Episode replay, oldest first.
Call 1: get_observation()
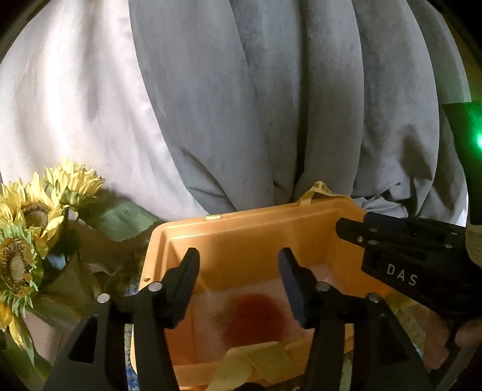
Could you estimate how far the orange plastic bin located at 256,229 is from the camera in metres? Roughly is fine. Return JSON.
{"answer_m": 0.24}

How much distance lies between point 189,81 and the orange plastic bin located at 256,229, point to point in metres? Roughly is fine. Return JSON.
{"answer_m": 0.20}

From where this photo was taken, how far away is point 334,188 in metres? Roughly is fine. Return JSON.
{"answer_m": 0.28}

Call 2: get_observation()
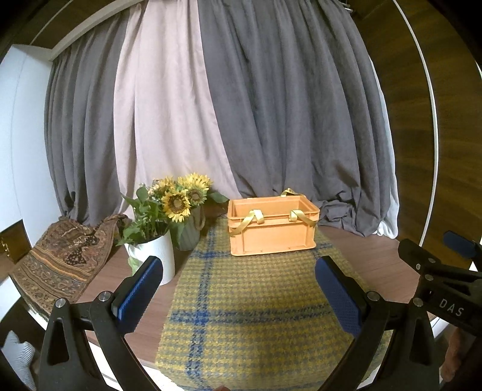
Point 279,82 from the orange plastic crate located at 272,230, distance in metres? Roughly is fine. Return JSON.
{"answer_m": 0.55}

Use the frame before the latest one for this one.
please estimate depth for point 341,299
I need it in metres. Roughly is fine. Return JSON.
{"answer_m": 0.07}

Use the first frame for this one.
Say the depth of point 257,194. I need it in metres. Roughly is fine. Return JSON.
{"answer_m": 0.28}

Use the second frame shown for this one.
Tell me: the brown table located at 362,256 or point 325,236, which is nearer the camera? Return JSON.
{"answer": "brown table located at 362,256"}

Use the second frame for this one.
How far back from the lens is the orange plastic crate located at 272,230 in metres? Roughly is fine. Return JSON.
{"answer_m": 0.56}

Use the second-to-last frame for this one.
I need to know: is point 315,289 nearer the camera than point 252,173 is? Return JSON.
{"answer": true}

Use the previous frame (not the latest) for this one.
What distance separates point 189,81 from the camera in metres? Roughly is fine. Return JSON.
{"answer_m": 0.18}

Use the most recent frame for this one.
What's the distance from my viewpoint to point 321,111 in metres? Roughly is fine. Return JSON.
{"answer_m": 0.60}

